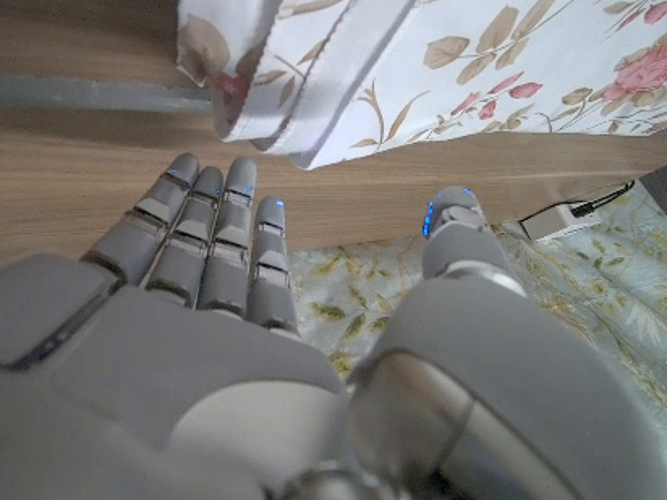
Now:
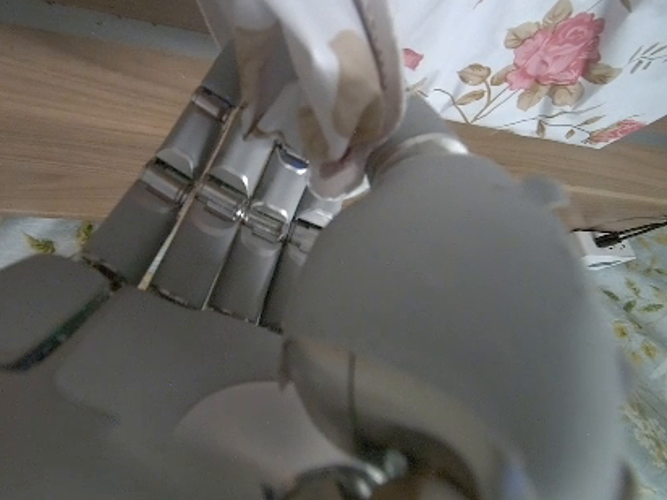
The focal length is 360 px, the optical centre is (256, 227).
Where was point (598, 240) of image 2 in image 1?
[575, 211]
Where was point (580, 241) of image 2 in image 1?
[560, 215]
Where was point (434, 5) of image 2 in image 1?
[567, 50]
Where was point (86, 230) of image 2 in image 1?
hidden
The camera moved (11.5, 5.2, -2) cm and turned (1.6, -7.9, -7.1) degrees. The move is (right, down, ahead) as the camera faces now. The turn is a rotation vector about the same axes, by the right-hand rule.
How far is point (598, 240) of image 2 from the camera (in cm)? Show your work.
In image 1: (575, 211)
Lens distortion: small
Corrected for the turn = (575, 211) rotated by (-1.6, 7.9, 7.1) degrees = (676, 268)
Shift in x = 676 - 598 = 78 px
Pixels from centre = 676 - 256 = 420 px
Depth = (focal length * move right - pixels from centre * move ahead) / shift = (360 * 11.5 - 420 * (-2)) / 78 = (4140 - (-840)) / 78 = 4980 / 78 = 63.8 cm
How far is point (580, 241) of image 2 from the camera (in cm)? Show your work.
In image 1: (560, 215)
Lens distortion: small
Corrected for the turn = (560, 215) rotated by (-1.6, 7.9, 7.1) degrees = (656, 271)
Shift in x = 656 - 580 = 76 px
Pixels from centre = 656 - 256 = 400 px
Depth = (focal length * move right - pixels from centre * move ahead) / shift = (360 * 11.5 - 400 * (-2)) / 76 = (4140 - (-800)) / 76 = 4940 / 76 = 65.0 cm
